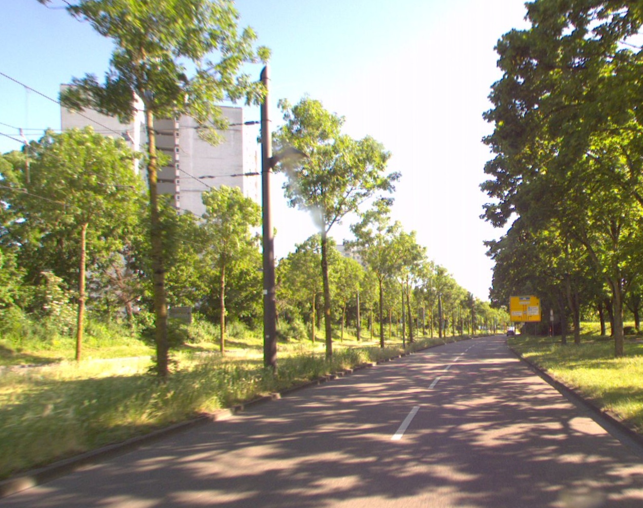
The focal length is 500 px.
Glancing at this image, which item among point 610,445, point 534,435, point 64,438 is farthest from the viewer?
point 64,438

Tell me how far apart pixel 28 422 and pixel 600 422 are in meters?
7.66

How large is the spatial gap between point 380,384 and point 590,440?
8.06 meters

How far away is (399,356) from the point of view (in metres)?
27.6

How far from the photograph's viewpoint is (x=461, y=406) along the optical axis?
9223 millimetres

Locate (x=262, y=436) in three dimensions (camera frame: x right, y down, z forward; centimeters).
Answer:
(-80, 262, 745)

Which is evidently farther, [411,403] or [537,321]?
[537,321]

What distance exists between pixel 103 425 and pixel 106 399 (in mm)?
816

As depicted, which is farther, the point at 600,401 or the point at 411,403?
the point at 411,403

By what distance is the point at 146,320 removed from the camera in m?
45.6

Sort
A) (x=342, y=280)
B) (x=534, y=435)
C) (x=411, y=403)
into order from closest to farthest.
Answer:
(x=534, y=435), (x=411, y=403), (x=342, y=280)

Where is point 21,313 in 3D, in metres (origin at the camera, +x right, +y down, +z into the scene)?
(-17.35, 3.92, 35.95)

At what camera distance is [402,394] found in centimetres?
1127

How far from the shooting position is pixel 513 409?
27.6 ft

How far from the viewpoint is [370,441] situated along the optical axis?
21.8 feet

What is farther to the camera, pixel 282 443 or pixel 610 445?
pixel 282 443

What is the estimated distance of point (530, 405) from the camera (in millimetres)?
8704

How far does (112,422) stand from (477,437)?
17.3ft

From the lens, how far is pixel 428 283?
51.4 metres

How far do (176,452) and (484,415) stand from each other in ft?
15.6

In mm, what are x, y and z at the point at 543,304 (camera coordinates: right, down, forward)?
(26992, 5679, 56511)

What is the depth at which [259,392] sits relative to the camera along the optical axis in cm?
1143

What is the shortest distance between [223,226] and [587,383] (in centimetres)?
2383
